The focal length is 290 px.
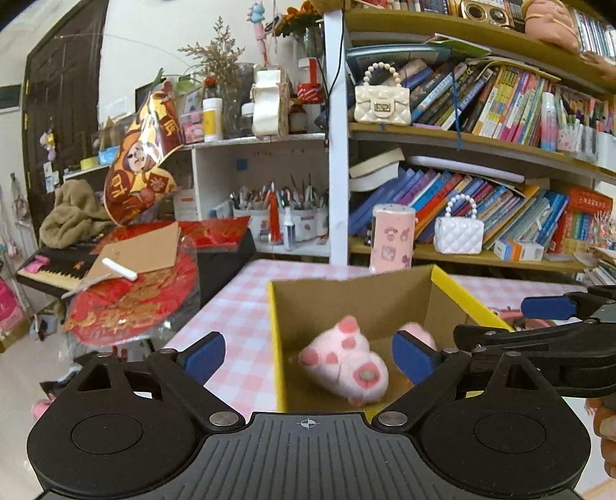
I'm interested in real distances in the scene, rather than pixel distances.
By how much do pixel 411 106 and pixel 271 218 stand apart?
0.42 meters

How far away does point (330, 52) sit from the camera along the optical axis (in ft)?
1.59

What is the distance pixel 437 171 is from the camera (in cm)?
63.1

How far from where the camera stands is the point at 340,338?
309mm

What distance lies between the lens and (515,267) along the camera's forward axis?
58.1 cm

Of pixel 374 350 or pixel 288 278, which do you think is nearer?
pixel 374 350

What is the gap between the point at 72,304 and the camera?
1.577ft

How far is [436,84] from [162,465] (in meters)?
0.73

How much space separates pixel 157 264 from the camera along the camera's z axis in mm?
588

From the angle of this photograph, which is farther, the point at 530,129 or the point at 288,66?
the point at 288,66

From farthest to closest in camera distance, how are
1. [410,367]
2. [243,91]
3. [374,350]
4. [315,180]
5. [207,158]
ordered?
[315,180] > [207,158] > [243,91] > [374,350] > [410,367]

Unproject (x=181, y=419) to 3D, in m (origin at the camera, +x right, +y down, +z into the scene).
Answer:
(-0.031, 0.037, 0.056)

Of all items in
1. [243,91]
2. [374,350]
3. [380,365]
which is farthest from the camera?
[243,91]

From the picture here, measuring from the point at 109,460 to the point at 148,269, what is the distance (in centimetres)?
62.6

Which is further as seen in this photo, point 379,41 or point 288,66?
point 288,66

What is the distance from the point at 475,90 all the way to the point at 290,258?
65.9 centimetres

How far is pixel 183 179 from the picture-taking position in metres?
0.80

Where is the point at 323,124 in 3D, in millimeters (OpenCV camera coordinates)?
(31, -334, 623)

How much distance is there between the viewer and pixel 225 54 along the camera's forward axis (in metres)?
0.61

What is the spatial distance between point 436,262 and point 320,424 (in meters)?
0.68

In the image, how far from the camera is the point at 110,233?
29.72 inches

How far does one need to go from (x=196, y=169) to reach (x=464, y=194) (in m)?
0.72

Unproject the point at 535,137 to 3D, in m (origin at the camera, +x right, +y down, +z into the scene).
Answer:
(0.573, -0.323, 0.508)
